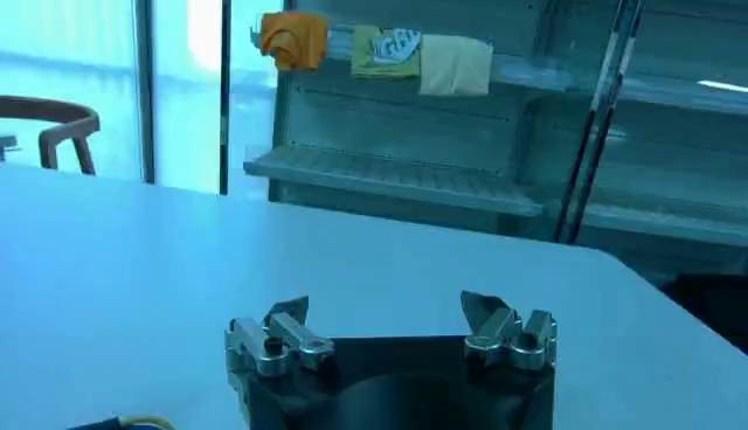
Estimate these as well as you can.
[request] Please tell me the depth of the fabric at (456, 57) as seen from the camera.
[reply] roughly 1053 millimetres
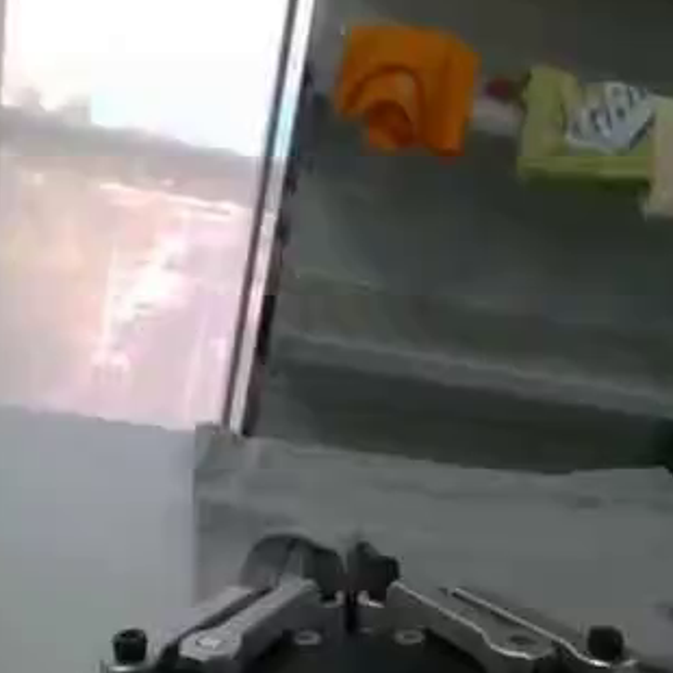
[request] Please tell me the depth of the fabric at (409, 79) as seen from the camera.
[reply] roughly 929 millimetres
